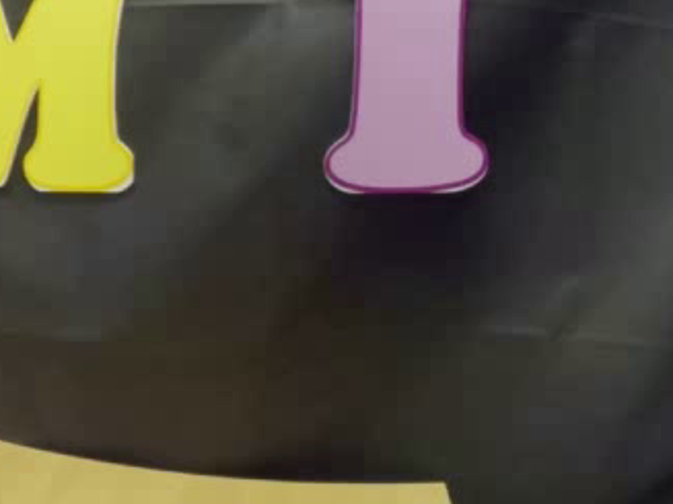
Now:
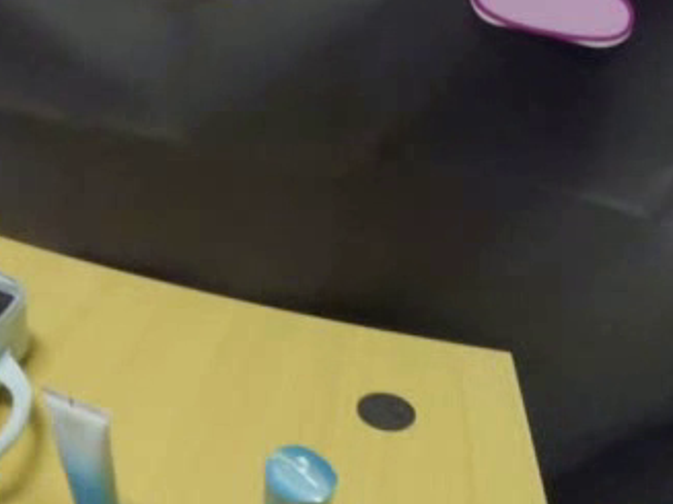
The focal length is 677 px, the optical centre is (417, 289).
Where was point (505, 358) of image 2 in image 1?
[438, 489]
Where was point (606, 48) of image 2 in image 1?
[467, 189]
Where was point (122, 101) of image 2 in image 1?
[40, 304]
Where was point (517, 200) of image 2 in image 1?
[420, 346]
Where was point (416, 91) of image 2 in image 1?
[301, 263]
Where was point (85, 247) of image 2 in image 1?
[38, 438]
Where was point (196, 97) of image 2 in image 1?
[104, 295]
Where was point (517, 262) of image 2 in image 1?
[435, 401]
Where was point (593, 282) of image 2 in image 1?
[513, 406]
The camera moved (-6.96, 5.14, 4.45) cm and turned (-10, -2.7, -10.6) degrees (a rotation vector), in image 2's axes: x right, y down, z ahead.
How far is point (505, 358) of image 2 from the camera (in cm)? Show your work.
In image 1: (438, 489)
Lens distortion: too large to triangulate
Depth by eye ~ 78.2 cm
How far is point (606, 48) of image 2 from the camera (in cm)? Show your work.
In image 1: (467, 189)
Lens distortion: too large to triangulate
Depth by eye ~ 63.3 cm
